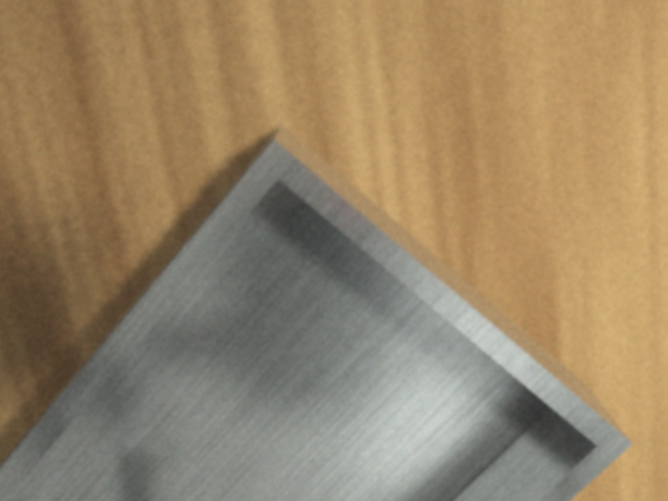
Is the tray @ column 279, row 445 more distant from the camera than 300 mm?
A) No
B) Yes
A
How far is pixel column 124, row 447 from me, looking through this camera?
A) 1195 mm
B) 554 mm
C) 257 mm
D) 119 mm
D
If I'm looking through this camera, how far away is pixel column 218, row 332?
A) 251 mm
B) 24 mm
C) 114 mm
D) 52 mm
C
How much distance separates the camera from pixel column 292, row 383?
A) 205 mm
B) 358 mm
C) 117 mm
C
